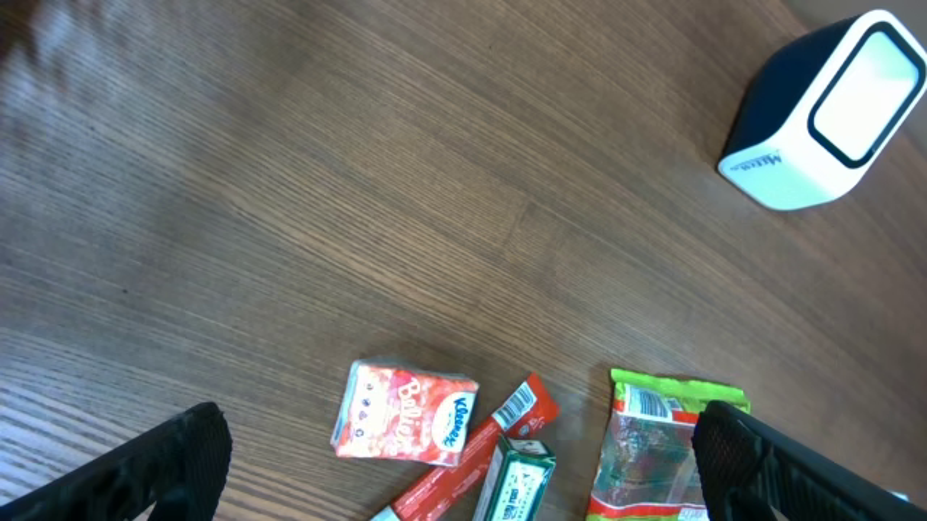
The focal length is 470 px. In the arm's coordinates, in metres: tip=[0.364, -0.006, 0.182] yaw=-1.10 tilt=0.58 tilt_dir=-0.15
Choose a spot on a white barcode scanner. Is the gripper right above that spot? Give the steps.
White barcode scanner: at (835, 91)
Going straight down, the gripper lands at: (344, 320)
Gap right in the image ~ 0.320 m
Gap up in the image ~ 0.156 m
Image right, in the arm's axes = (cos(yaw), sin(yaw)) = (cos(-1.10), sin(-1.10)) = (0.454, -0.891)
Image up, in the arm's axes = (-sin(yaw), cos(yaw)) = (0.891, 0.454)
Move = gap right * image right + gap up * image up = 0.320 * (0.454, -0.891) + 0.156 * (0.891, 0.454) = (0.284, -0.214) m
Goal = tip + move = (0.364, -0.006) + (0.284, -0.214) = (0.648, -0.220) m
Length of the move = sqrt(0.284**2 + (-0.214)**2) = 0.356 m
Lined up (within 0.02 m)? 0.356 >= 0.02, so no
